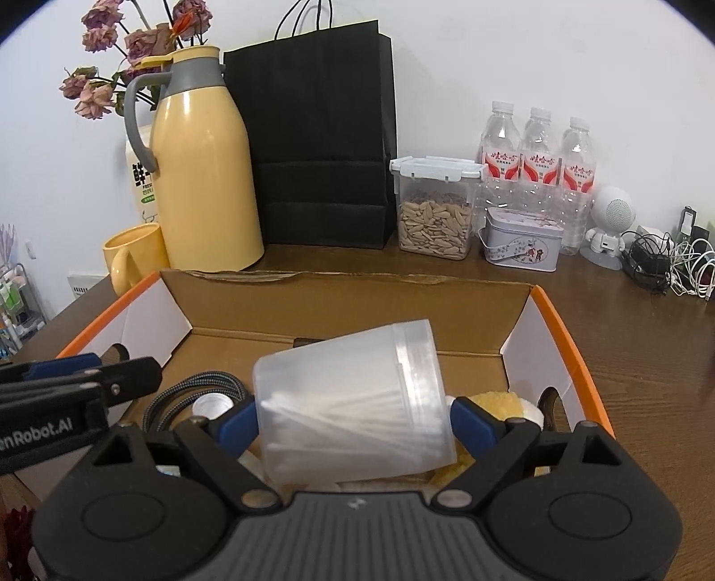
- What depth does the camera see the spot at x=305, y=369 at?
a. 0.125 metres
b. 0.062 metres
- a
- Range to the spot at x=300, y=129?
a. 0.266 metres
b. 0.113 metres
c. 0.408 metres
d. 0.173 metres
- c
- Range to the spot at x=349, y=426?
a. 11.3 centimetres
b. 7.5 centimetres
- a
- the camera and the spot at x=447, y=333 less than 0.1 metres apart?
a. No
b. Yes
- a
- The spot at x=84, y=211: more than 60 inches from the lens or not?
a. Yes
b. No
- b
